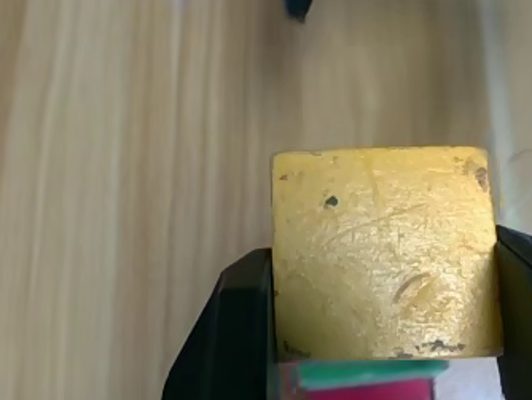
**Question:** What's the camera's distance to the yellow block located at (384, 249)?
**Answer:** 115 millimeters

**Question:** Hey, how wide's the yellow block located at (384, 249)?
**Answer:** 41 millimeters

